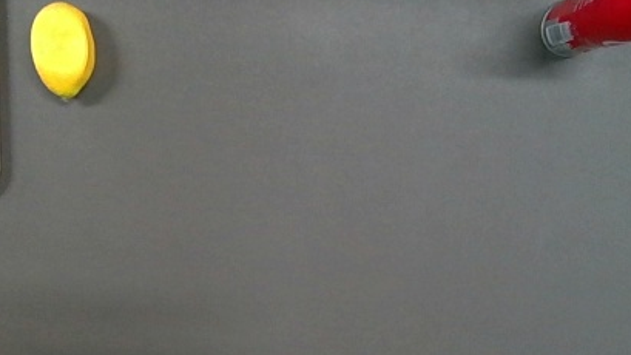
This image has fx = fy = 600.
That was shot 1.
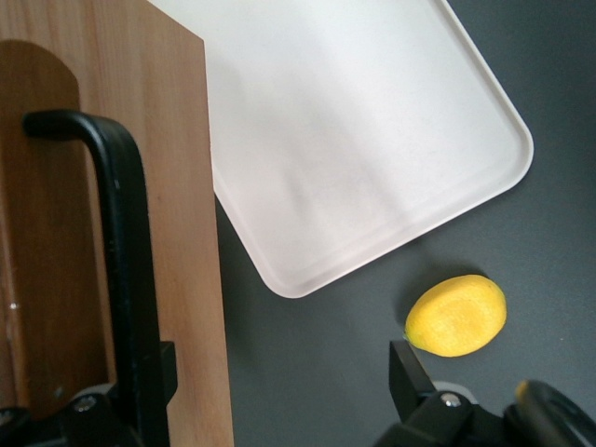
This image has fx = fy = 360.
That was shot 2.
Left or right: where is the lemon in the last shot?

Right.

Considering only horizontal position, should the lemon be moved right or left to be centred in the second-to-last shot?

Right.

